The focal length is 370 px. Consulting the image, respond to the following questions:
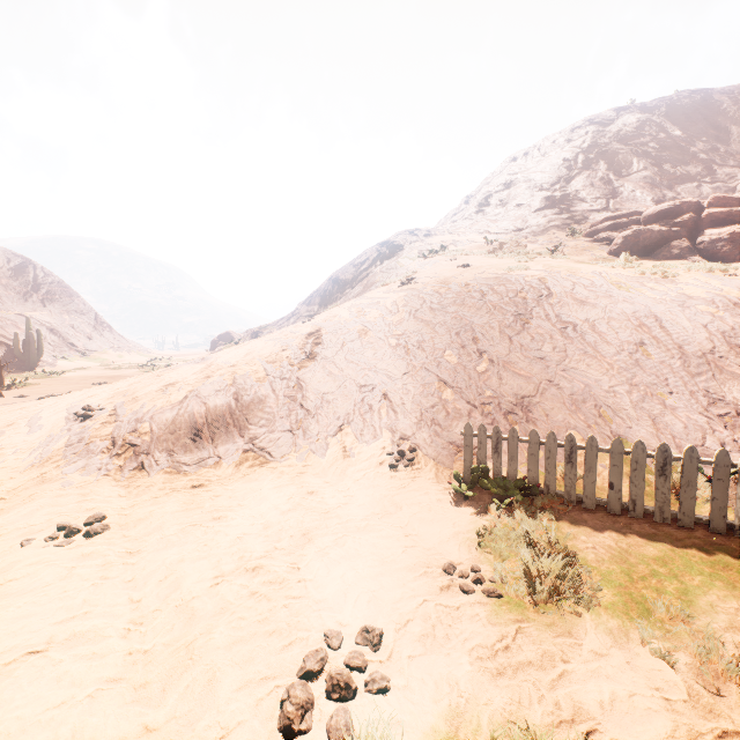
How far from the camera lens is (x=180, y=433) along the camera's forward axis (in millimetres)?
7016

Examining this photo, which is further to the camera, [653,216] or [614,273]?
[653,216]

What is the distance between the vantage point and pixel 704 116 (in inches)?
1341

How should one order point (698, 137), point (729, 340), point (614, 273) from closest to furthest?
point (729, 340) < point (614, 273) < point (698, 137)

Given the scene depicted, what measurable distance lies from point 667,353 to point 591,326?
1612 mm

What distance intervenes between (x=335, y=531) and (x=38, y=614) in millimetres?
2845

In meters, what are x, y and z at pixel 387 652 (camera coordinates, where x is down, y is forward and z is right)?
(2.13, 2.79, 0.14)

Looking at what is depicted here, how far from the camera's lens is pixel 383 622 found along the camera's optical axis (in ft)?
10.2

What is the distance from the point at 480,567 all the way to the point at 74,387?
21.5 metres

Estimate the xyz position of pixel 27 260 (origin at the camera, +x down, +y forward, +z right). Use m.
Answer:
(-12.18, 41.25, -38.22)

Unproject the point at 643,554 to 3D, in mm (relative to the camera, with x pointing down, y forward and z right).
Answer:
(2002, 4016, 2968)

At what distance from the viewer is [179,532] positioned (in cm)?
464

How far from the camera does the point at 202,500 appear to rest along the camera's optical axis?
553 centimetres

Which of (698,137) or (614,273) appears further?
(698,137)

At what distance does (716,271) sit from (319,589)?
46.9ft

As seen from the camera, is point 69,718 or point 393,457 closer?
point 69,718

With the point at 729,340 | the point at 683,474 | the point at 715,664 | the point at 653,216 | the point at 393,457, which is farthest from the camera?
the point at 653,216

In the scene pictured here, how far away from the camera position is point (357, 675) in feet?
8.51

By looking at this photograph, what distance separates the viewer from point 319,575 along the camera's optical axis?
374 centimetres

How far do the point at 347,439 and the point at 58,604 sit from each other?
4.56m

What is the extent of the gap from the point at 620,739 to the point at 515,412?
5.45 meters

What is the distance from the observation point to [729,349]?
7.94 meters

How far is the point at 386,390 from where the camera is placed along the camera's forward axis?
8.17m
